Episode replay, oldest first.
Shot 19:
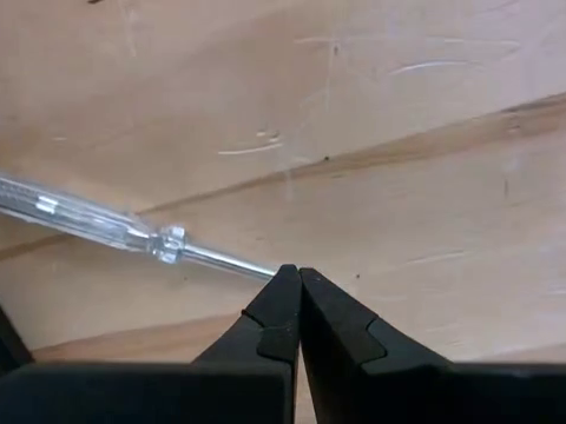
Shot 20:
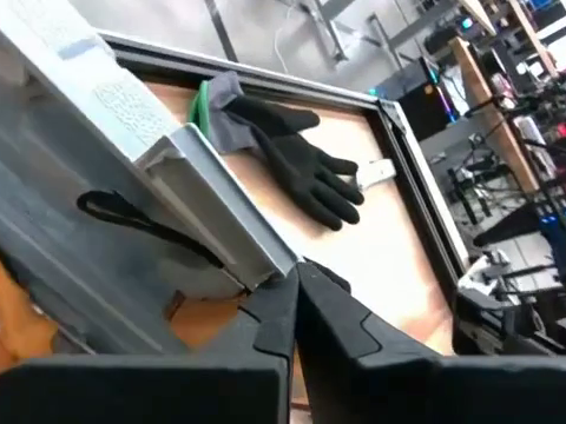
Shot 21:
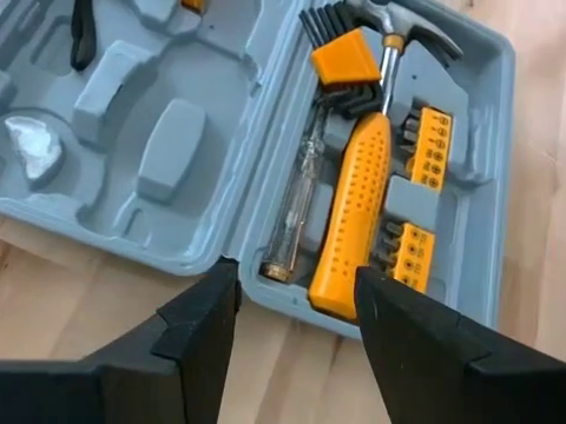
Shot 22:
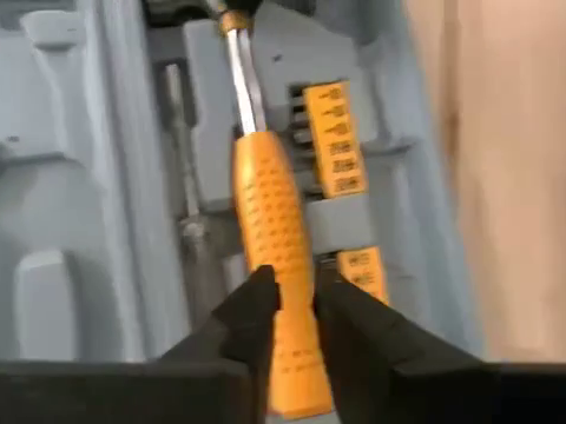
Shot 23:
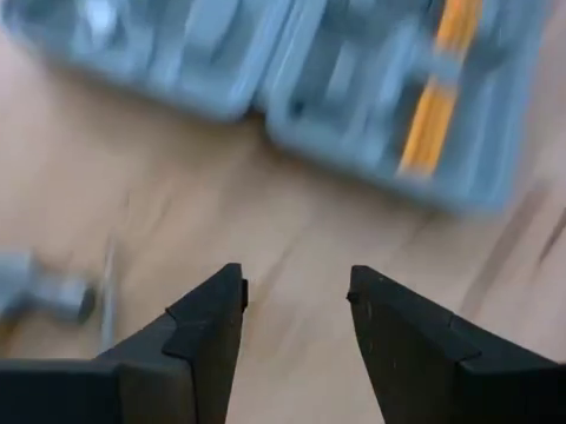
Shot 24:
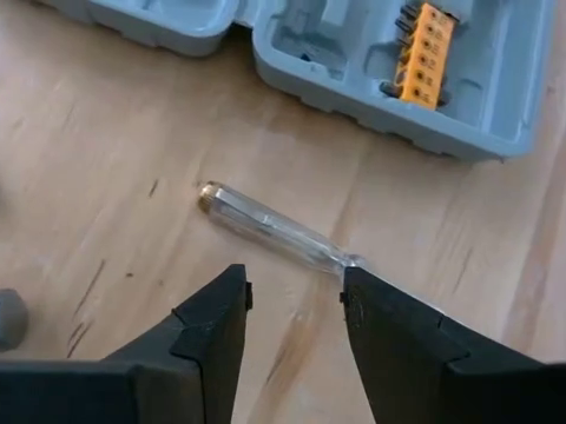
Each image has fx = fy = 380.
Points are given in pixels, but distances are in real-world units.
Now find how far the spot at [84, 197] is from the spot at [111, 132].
2.8 centimetres
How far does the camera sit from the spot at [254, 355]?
14.2 centimetres
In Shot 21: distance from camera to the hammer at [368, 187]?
19.0 centimetres
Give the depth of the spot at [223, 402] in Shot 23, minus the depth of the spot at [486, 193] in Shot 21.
-14.5 centimetres
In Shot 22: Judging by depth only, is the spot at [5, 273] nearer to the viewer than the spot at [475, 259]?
yes
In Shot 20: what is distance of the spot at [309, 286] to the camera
9.0 centimetres
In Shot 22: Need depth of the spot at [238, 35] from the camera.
16.0 centimetres
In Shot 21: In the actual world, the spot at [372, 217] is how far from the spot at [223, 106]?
9.5 centimetres
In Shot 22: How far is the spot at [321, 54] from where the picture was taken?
16.8 centimetres
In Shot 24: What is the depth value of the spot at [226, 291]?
8.5 centimetres
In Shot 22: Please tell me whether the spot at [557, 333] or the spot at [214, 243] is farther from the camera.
the spot at [557, 333]
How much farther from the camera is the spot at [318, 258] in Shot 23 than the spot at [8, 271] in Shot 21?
3.9 centimetres
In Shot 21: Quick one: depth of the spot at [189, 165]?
17.9 centimetres
